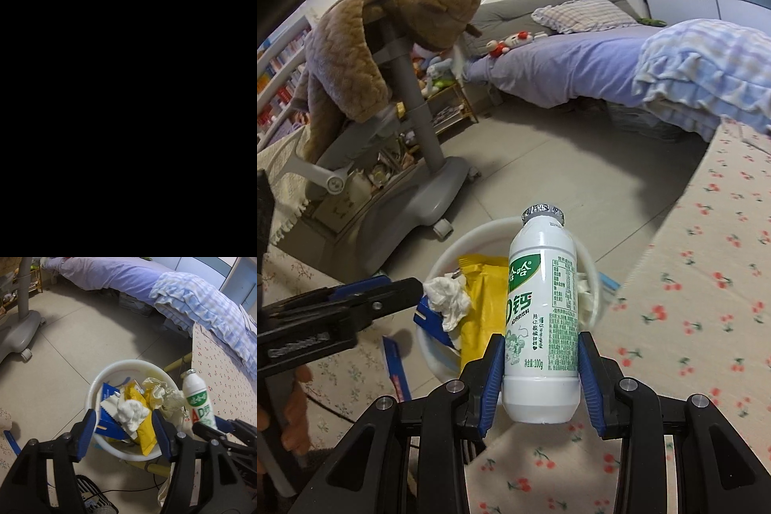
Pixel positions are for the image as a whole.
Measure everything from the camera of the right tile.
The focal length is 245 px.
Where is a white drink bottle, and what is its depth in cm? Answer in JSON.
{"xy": [542, 316], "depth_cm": 10.7}
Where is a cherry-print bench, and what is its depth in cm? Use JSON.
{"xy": [738, 316], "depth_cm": 13.7}
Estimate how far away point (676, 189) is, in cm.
58.7
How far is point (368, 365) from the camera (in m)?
0.445
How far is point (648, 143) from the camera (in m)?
0.715
